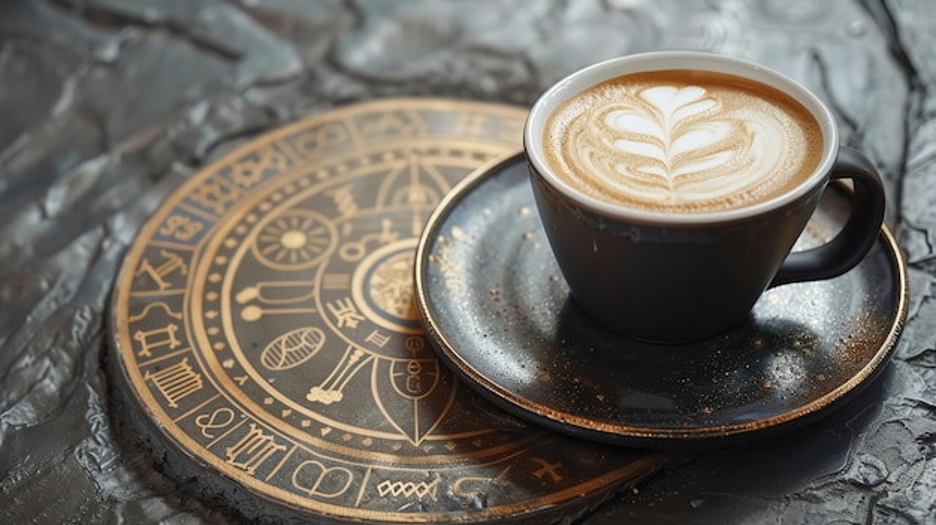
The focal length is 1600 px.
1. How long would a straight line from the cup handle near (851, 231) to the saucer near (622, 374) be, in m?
About 0.084 metres.
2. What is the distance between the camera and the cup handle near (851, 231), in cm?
About 49.7 centimetres.
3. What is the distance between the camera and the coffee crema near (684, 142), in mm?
About 496 millimetres.
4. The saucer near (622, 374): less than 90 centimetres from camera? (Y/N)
Y.
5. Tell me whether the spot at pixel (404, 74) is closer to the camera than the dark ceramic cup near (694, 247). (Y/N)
N.
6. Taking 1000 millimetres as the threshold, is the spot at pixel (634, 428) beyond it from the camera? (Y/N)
N.
